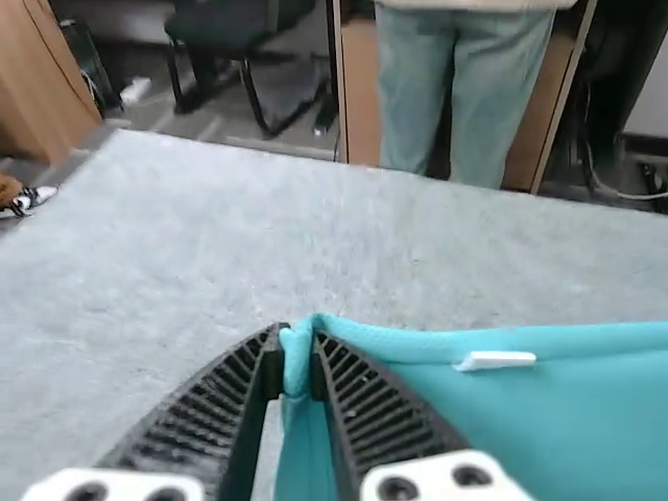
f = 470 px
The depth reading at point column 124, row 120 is 77.0 inches.
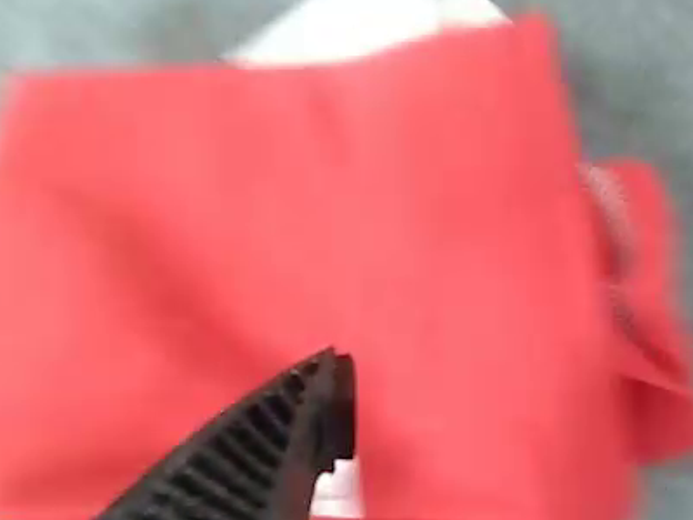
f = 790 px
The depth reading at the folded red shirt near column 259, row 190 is 9.1 inches.
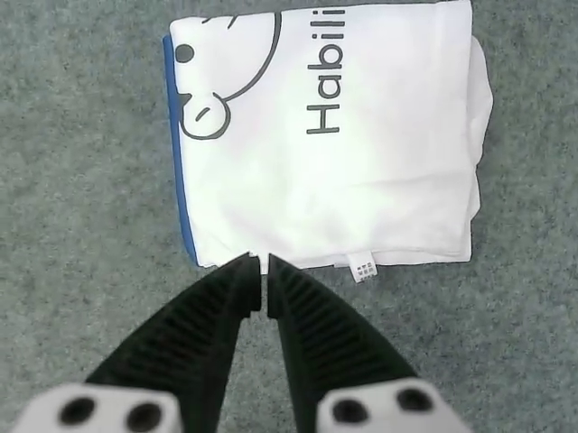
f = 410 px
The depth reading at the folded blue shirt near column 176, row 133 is 9.1 inches.
